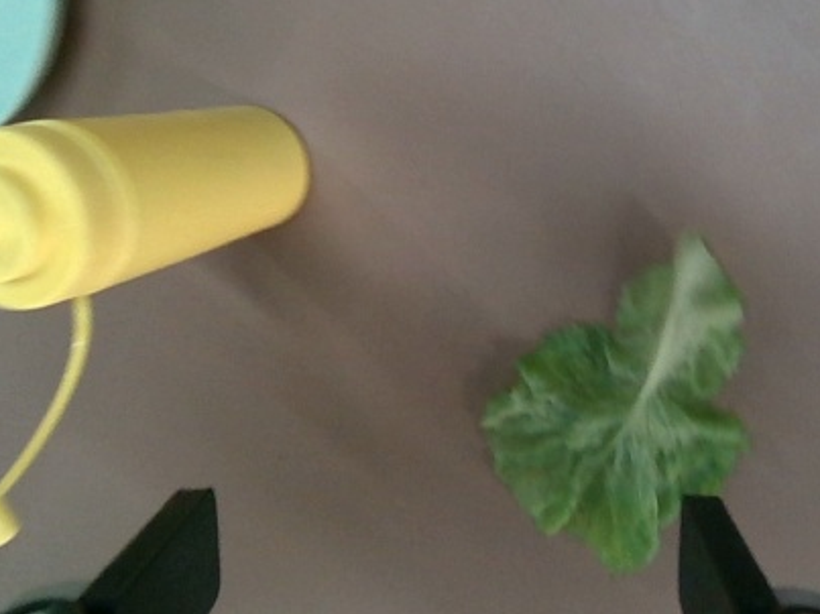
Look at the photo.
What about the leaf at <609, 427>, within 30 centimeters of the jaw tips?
yes
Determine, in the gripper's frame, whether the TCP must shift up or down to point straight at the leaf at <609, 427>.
down
